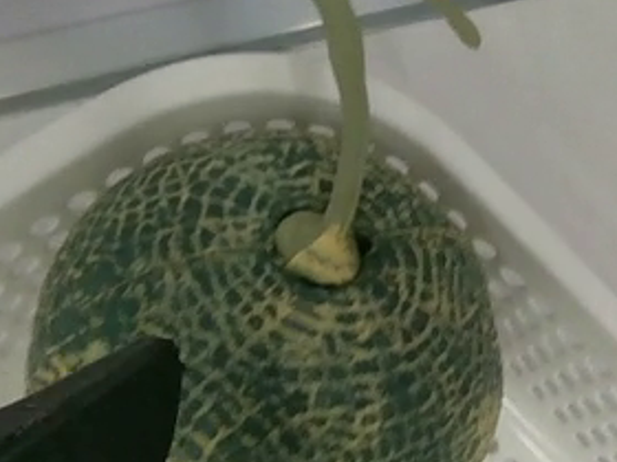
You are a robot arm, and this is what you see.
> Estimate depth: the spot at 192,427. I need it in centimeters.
approx. 17.9 cm
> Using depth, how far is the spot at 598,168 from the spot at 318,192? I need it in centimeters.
approx. 16.0 cm
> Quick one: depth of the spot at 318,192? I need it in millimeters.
approx. 201 mm
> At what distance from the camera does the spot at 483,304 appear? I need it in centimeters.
approx. 21.1 cm
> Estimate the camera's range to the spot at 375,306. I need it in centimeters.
approx. 18.8 cm
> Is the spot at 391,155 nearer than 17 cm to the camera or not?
nope
